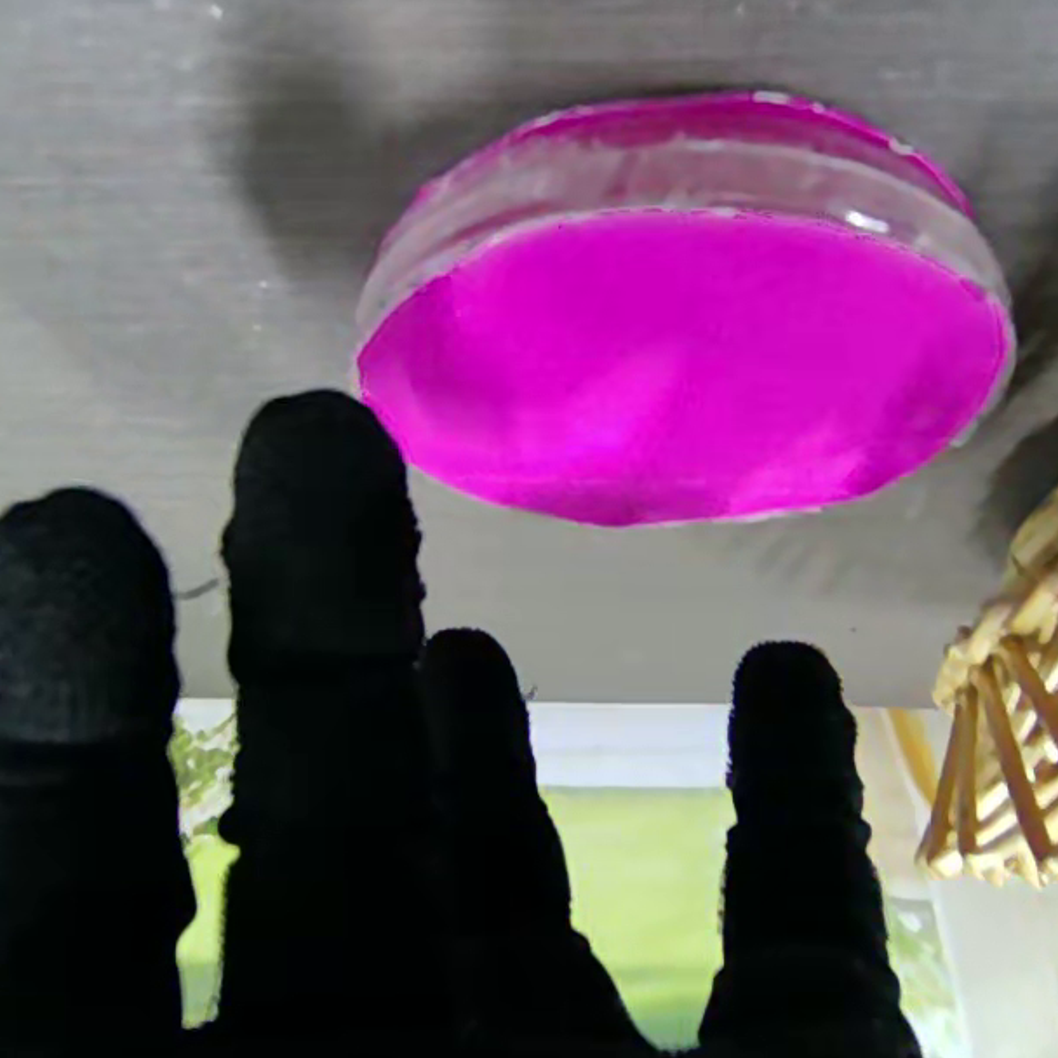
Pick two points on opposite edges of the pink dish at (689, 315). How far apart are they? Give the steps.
Real span: about 7.5 cm
Edges: (363, 334), (1003, 285)
Span in pixels = sqrt((1003 - 363)^2 + (334 - 285)^2) = 642 px
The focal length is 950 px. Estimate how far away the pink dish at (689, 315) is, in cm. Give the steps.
Distance from the camera = focal length * real span / span in pixels = 950 * 7.5 / 642 = 11.1 cm
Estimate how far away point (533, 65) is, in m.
0.098
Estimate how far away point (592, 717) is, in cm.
43.1
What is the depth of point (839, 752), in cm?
14.0
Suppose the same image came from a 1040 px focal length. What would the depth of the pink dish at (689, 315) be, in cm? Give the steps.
Distance from the camera = focal length * real span / span in pixels = 1040 * 7.5 / 642 = 12.1 cm
